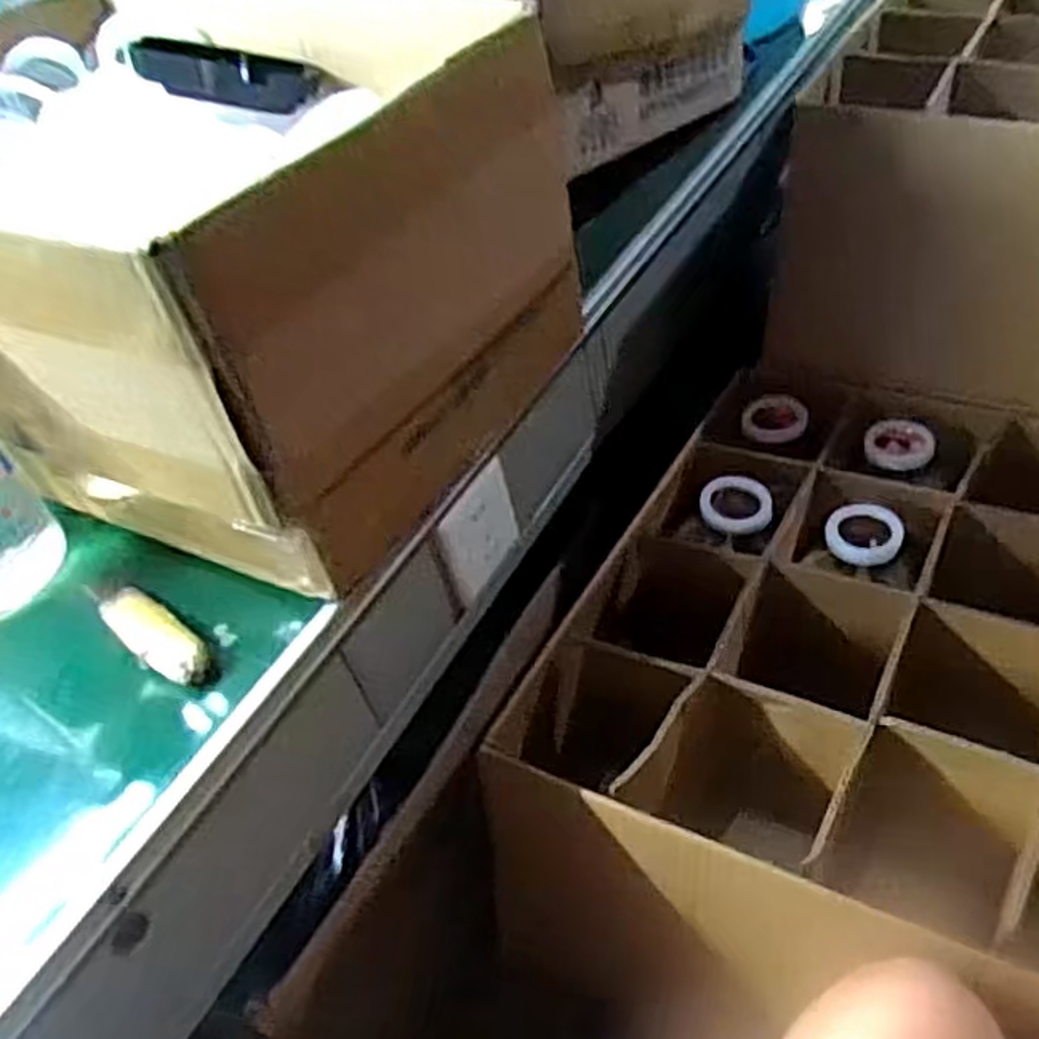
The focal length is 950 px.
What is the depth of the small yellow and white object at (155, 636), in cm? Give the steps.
Opposite edges: (105, 593), (207, 681)
Actual span ≈ 6.9 cm
Apparent span = sqrt((207 - 105)^2 + (681 - 593)^2) = 135 px
Depth = focal length * actual span / apparent span = 950 * 6.9 / 135 = 48.6 cm
